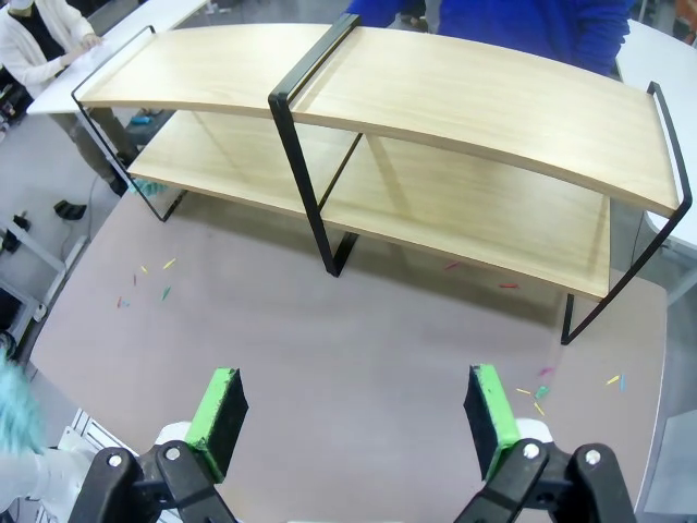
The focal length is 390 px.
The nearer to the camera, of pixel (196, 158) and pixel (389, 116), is pixel (389, 116).
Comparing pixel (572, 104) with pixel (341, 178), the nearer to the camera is pixel (572, 104).
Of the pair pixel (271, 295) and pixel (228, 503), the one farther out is pixel (271, 295).
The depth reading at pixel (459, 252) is 18.6 inches.
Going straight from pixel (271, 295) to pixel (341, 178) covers 9.4 inches.
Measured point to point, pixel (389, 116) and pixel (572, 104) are 7.7 inches apart.
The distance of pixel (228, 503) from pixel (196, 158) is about 22.2 inches.
